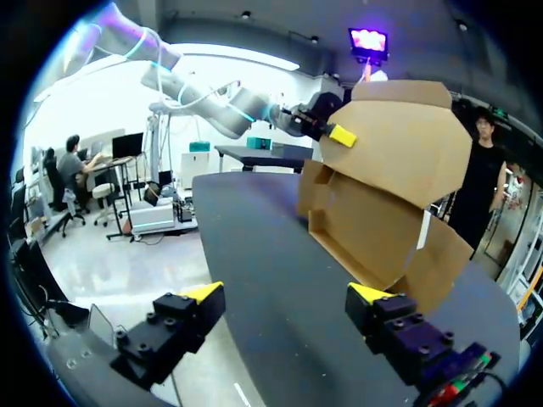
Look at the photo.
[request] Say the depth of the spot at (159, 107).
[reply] Close to 98.7 cm.
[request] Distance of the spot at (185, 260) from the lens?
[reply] About 121.6 cm from the camera.
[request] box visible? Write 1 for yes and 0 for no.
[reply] 1
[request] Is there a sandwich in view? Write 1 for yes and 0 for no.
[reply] 0
